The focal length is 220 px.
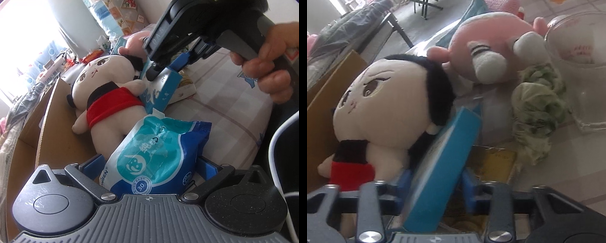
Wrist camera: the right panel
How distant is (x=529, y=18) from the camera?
1.070 ft

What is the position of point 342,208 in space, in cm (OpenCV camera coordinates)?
(-4.7, 3.7, 8.0)

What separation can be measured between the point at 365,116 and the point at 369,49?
1.158m

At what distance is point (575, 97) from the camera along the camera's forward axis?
0.504 feet

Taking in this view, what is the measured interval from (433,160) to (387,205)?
0.160ft

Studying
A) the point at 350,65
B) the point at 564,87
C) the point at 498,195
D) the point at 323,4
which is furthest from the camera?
the point at 323,4

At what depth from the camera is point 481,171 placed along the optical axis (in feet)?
0.549

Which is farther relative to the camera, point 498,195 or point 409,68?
point 409,68

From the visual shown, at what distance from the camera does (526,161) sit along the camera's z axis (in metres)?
0.157

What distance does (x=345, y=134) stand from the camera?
20.2 centimetres

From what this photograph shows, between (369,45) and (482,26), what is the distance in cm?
118.4

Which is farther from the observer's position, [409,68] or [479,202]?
[409,68]

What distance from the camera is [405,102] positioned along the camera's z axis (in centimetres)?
19.5

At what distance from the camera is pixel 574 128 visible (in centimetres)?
17.7

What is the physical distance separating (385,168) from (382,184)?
86mm

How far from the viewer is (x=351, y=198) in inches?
3.15

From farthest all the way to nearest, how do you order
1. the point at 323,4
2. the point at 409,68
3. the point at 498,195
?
the point at 323,4
the point at 409,68
the point at 498,195

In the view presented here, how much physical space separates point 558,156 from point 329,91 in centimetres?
29.1

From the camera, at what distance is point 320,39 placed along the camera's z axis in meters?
0.903

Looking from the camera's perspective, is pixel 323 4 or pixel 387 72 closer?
pixel 387 72

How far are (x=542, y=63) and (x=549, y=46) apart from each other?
1.5 cm

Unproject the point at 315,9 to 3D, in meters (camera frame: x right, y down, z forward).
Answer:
(-2.017, -1.650, 2.469)

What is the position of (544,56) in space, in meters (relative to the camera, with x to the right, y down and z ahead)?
(0.065, -0.047, 0.151)
